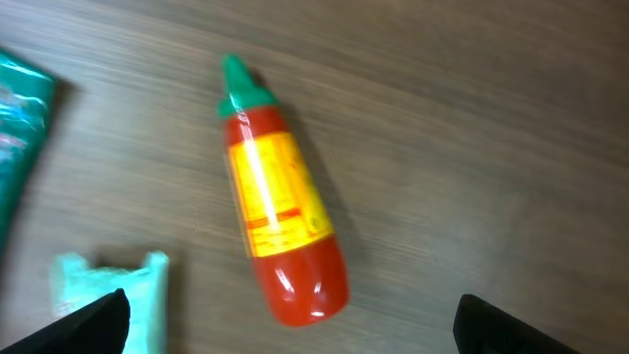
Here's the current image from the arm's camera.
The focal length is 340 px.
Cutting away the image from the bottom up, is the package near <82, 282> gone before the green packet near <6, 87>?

yes

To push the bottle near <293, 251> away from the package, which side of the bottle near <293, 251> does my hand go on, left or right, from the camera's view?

left

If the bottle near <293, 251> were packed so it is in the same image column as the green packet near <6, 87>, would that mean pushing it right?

no

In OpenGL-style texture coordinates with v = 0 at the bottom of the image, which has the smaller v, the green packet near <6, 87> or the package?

the package

